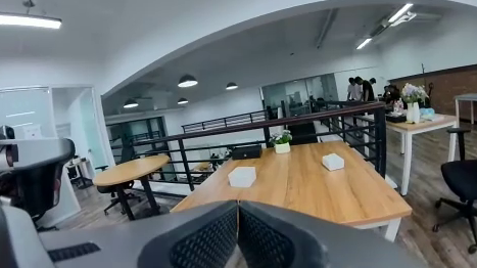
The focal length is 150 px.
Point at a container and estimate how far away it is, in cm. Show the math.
Location: (241, 175)
Edge pixels: (228, 177), (255, 177)
Size in pixels = 255 - 228 = 27 px
Physical size ≈ 16.0 cm
Depth = focal length × physical size / size in pixels = 150 × 16.0 / 27 = 88.9 cm
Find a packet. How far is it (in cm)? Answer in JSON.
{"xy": [333, 162], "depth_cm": 79.5}
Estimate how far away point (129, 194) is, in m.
2.471
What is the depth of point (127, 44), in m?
2.312
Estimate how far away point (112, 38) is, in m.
2.462
